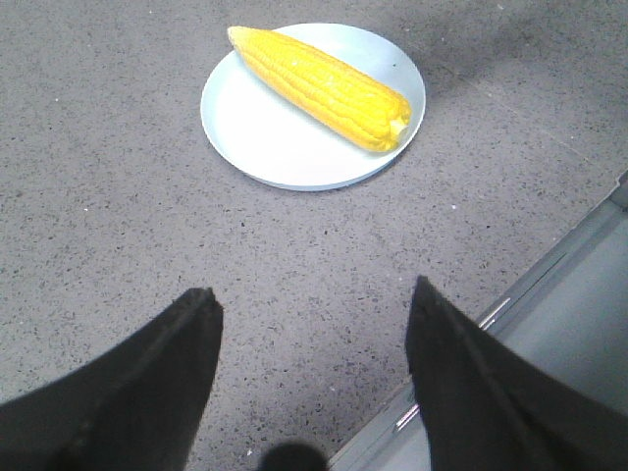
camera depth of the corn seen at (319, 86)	36.2 cm
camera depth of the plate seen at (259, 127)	39.9 cm
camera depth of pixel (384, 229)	34.6 cm
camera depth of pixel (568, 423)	6.7 cm
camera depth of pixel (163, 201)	36.9 cm
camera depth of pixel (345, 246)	34.0 cm
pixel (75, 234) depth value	35.8 cm
